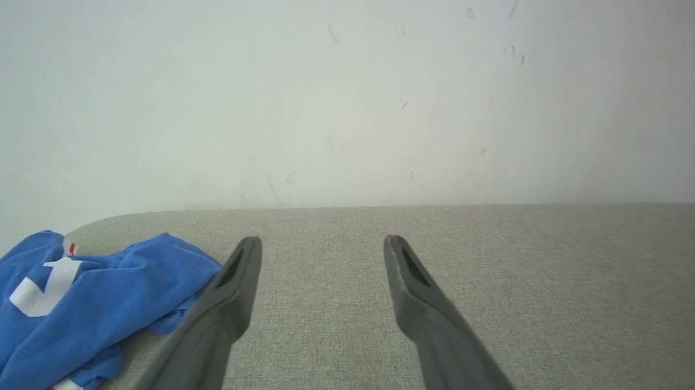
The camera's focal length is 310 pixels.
distance camera to point (532, 375) = 9.0 in
depth reading for point (346, 212) = 17.9 in
which nearer point (553, 111) or point (172, 11) = point (172, 11)
closest to lens, point (316, 178) or point (217, 10) = point (217, 10)
